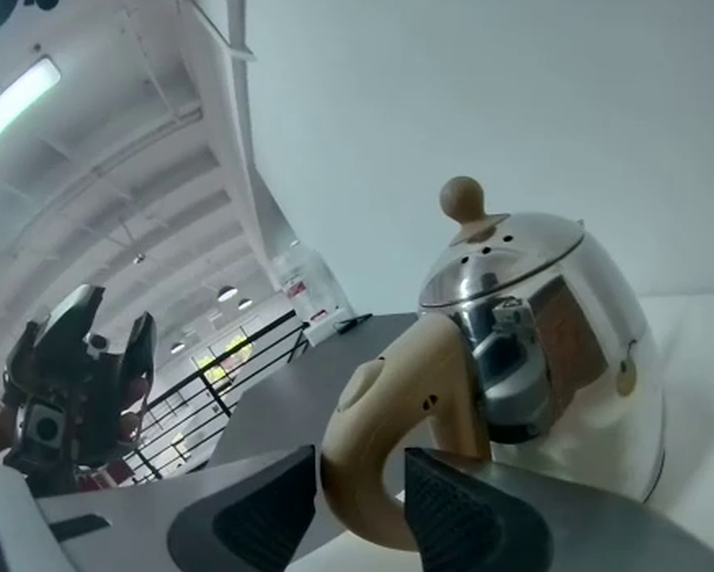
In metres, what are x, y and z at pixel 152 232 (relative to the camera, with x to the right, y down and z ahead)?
(-3.513, -1.045, 3.598)

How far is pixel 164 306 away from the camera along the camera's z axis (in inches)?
152.22

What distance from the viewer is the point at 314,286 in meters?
1.378

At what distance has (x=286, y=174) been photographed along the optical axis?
4.058 feet

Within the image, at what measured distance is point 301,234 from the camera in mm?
1602

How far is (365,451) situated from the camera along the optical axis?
3.39 inches

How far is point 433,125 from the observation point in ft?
1.344

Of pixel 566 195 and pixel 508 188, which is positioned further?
pixel 508 188

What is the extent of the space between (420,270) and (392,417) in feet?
2.022

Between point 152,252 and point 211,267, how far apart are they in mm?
1162

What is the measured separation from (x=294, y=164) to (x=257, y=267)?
4.144 meters

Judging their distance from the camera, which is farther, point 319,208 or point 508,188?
point 319,208

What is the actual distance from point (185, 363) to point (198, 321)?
2.714 feet

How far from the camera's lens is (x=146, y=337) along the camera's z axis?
14.4cm

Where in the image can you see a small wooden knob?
(459, 200)

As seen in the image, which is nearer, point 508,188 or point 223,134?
point 508,188

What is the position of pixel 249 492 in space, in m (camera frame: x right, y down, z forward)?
(-0.033, 0.060, 0.054)

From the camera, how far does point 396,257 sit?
0.756 metres
